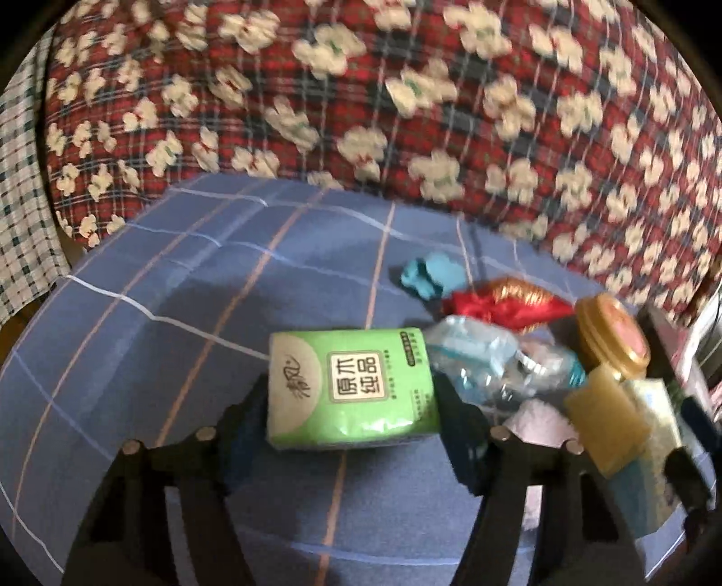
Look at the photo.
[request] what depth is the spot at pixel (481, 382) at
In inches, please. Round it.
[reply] 5 inches from the camera.
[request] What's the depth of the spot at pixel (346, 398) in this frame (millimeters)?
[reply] The camera is 99 millimeters from the spot at pixel (346, 398).
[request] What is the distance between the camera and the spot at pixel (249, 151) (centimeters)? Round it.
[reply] 33 centimeters, roughly.
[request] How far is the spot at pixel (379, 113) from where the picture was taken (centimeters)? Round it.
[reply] The camera is 25 centimeters from the spot at pixel (379, 113).
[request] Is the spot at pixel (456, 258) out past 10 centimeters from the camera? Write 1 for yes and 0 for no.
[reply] 1
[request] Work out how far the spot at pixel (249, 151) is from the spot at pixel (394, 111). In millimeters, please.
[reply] Close to 207 millimeters.
